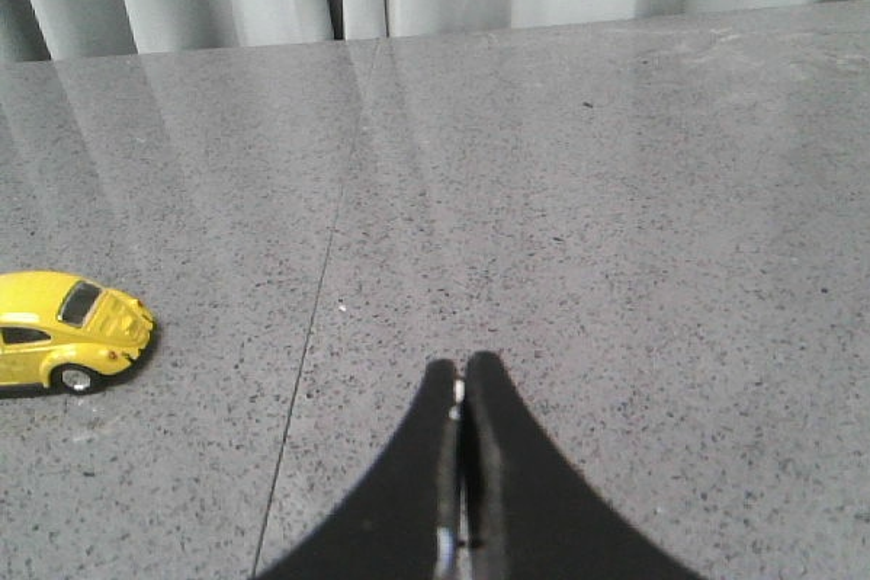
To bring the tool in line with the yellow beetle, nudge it left.
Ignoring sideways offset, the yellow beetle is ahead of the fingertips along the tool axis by 16 centimeters.
